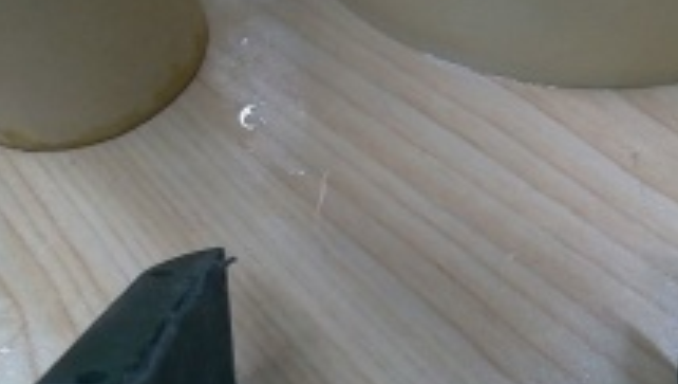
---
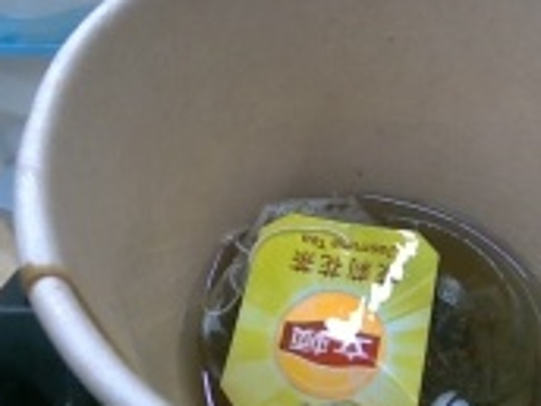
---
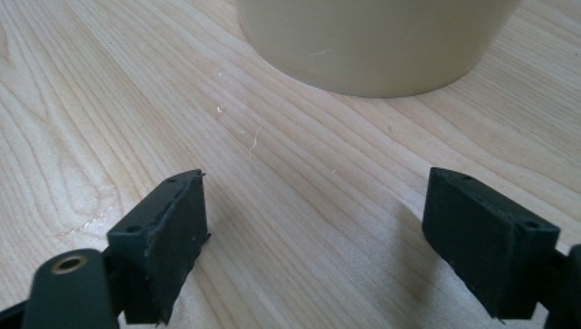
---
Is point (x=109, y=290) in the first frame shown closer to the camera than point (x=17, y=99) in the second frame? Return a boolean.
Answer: True
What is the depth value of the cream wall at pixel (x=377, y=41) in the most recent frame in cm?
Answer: 10.9 cm
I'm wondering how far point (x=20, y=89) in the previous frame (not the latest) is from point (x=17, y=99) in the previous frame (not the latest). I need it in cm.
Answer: 1.1 cm
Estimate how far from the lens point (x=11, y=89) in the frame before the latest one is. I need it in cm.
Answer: 34.8 cm
